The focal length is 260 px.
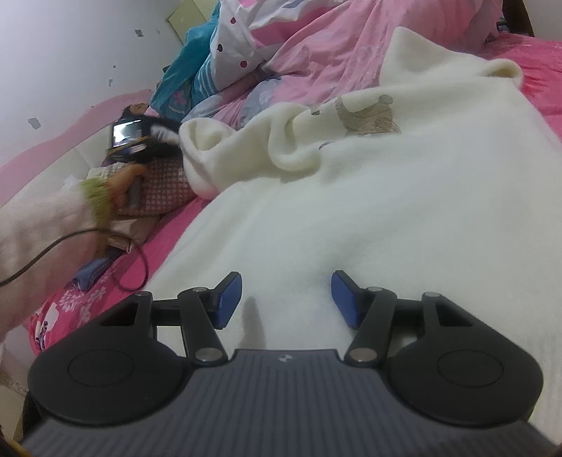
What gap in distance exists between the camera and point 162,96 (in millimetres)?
776

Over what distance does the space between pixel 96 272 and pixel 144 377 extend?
0.544 meters

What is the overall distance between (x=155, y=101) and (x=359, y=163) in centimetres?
87.6

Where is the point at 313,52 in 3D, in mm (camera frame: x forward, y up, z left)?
(504, 389, -64)

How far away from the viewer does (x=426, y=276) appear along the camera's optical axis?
0.410ft

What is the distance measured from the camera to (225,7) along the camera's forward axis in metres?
0.540

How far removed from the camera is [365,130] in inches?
10.66

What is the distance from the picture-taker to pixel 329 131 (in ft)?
0.946

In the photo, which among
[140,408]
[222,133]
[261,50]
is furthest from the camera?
[261,50]

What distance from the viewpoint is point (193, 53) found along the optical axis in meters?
0.671

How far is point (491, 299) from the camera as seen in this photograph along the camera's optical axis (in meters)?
0.095

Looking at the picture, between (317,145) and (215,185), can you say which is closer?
(317,145)

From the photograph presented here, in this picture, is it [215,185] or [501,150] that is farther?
[215,185]

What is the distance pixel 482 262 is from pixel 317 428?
128 mm

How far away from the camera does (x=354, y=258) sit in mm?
157

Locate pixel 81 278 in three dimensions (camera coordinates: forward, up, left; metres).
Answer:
(0.441, -0.126, 0.459)

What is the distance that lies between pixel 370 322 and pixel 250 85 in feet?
2.441

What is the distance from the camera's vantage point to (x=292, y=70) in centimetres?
57.1

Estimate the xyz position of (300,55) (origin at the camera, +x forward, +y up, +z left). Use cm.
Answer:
(53.9, 40.7, -3.4)

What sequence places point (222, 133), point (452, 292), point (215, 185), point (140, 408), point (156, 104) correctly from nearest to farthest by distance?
point (140, 408) → point (452, 292) → point (215, 185) → point (222, 133) → point (156, 104)

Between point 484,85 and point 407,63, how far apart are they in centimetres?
14.1

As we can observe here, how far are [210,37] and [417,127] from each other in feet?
2.388

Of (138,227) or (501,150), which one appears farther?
(138,227)
